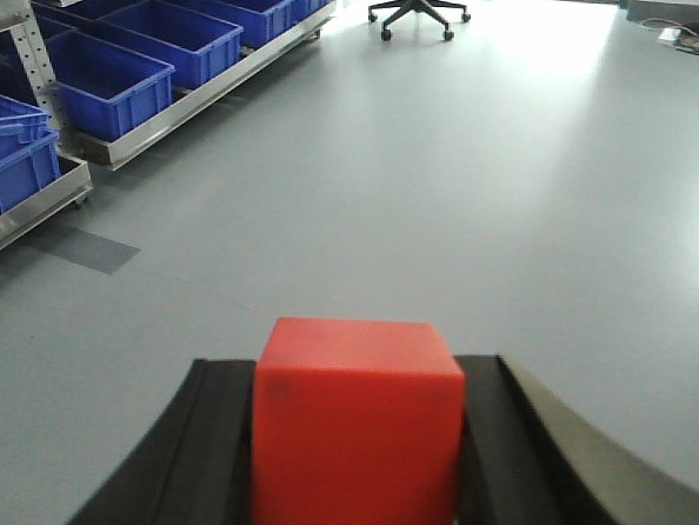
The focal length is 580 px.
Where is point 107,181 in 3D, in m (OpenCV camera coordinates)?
(-0.901, -0.302, 2.157)

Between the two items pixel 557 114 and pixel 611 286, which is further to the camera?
pixel 557 114

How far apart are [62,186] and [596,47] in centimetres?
268.6

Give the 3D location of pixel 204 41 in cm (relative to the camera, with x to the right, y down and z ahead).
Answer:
(-61.7, -93.7, 243.0)

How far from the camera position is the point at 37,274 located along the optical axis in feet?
5.73

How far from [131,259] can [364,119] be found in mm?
1191

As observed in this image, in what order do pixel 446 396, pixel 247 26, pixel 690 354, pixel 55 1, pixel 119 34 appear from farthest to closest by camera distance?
pixel 247 26 > pixel 119 34 > pixel 55 1 > pixel 690 354 > pixel 446 396

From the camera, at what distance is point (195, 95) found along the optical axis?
2225 mm

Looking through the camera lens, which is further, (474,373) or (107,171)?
(107,171)

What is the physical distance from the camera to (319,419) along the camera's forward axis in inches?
3.71

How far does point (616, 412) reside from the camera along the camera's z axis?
1306 millimetres

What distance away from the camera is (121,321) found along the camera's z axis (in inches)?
62.11

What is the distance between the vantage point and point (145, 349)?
149.9cm

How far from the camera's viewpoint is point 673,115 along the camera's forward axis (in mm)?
2399

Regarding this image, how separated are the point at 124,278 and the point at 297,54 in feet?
6.23

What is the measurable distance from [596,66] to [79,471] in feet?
9.14

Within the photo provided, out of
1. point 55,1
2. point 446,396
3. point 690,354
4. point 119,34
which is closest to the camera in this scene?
point 446,396

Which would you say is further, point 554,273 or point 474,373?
point 554,273

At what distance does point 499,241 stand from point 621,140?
863mm

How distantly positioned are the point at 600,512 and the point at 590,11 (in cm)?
406.3

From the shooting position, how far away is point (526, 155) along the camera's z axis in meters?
2.20

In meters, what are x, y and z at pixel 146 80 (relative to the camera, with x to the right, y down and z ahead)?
(-0.684, -0.614, 1.937)

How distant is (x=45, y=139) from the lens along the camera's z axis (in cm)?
163.7
